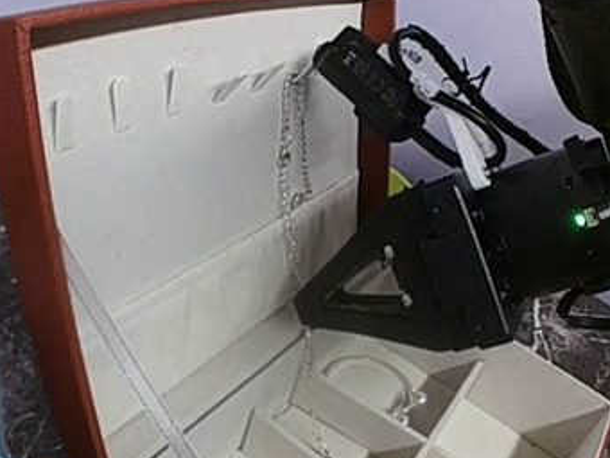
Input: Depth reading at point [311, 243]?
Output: 334mm.
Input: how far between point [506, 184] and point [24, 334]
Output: 277mm.
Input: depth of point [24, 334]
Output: 335mm.
